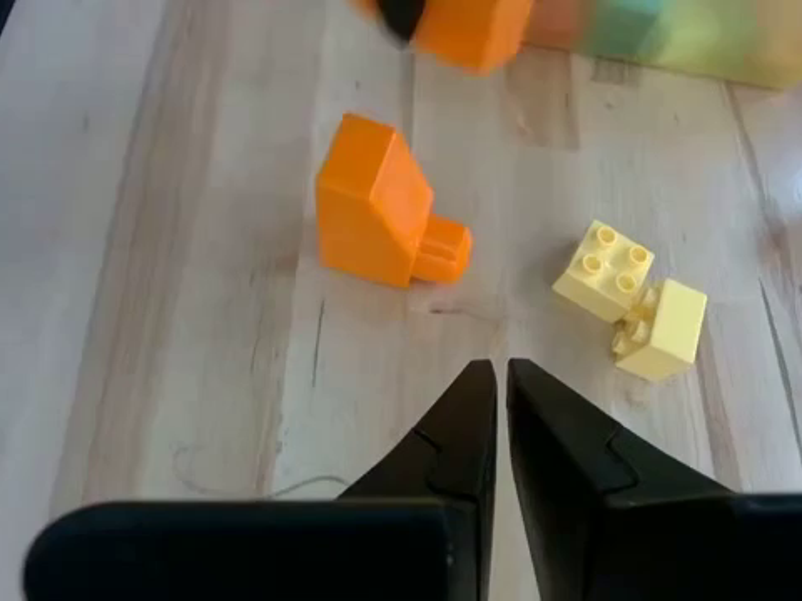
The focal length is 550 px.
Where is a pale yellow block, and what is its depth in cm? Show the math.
Location: (602, 281)
Opposite edges: (586, 307), (627, 239)
Apparent size = sqrt((627 - 586)^2 + (307 - 239)^2) = 79 px
Real size: about 3.5 cm
Distance = focal length * real size / apparent size = 550 * 3.5 / 79 = 24.4 cm
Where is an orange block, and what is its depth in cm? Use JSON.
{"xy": [386, 242], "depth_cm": 19.9}
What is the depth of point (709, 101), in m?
0.310
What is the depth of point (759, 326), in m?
0.259
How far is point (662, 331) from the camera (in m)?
0.211
